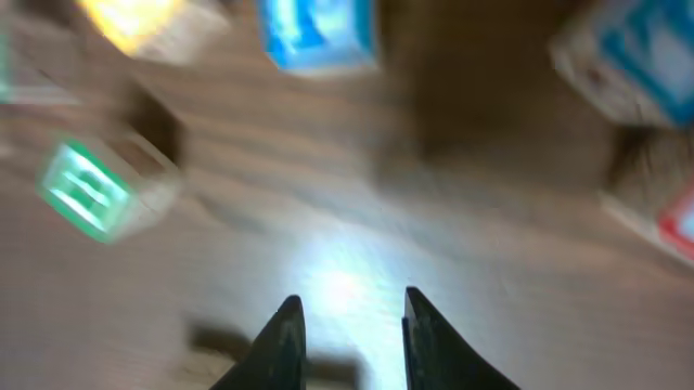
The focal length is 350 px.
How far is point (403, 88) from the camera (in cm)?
12.7
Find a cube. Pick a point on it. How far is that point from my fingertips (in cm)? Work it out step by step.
Where the fingertips would meet: at (342, 322), depth ≈ 9.5 cm
Cube: at (110, 184), depth ≈ 12.7 cm
Ahead = object depth - fingertip depth = 12.7 - 9.5 = 3.2 cm
Right of the fingertips ≈ -8.5 cm
Down from the fingertips ≈ -3.8 cm
Straight-line distance = sqrt(ahead^2 + right^2 + down^2) = sqrt(3.2^2 + (-8.5)^2 + (-3.8)^2) = 9.8 cm
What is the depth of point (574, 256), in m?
0.128
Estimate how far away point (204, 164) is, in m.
0.151
